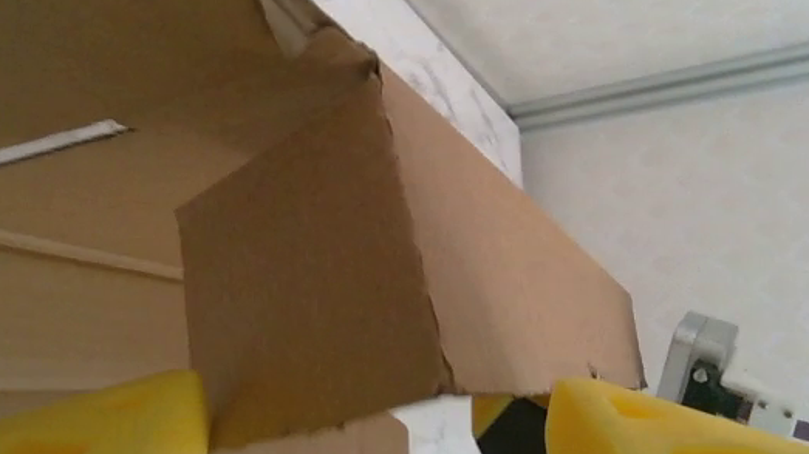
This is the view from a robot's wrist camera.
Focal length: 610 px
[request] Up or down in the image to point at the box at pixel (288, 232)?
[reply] Up.
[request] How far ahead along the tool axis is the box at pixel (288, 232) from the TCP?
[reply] 1.0 cm.
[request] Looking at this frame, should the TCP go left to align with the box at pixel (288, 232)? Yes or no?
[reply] Yes.
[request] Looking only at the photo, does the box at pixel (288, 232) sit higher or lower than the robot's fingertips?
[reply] Higher.
